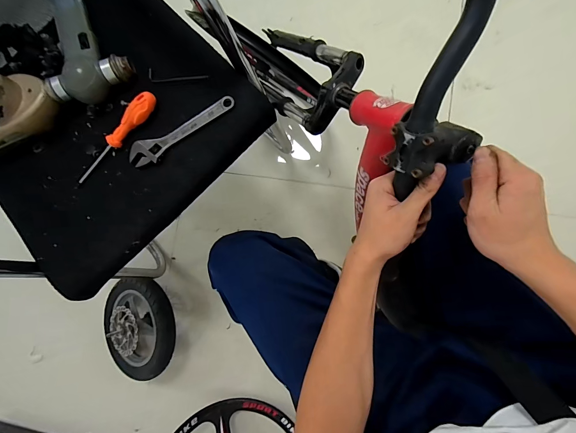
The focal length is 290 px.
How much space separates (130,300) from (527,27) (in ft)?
4.785

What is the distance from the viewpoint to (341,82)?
468mm

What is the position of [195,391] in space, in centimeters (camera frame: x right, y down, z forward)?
(-30.3, 57.1, 93.7)

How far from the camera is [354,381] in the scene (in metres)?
0.310

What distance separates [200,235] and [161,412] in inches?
22.81

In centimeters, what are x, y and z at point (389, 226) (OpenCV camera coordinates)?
(10.3, 1.1, 29.7)

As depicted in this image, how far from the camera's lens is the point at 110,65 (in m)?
0.465

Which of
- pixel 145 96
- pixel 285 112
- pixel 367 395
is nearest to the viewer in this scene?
pixel 367 395

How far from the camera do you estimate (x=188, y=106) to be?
50.0cm

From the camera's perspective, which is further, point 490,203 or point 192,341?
point 192,341

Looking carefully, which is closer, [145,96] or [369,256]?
[369,256]

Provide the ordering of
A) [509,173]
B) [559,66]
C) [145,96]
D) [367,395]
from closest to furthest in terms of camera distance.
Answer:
[509,173], [367,395], [145,96], [559,66]

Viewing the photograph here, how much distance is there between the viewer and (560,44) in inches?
34.26

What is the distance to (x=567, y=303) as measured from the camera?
0.245 metres

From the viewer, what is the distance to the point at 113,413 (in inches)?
36.41

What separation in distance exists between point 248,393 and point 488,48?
1351 millimetres

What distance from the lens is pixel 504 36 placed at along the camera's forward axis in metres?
0.893

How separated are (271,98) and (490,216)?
477mm

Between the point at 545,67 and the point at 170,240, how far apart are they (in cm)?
126.5

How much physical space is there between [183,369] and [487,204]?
38.36 inches

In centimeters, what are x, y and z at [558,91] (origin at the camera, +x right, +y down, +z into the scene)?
(82.0, -37.6, 88.9)

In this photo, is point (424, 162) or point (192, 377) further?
point (192, 377)

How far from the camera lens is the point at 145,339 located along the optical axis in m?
0.913
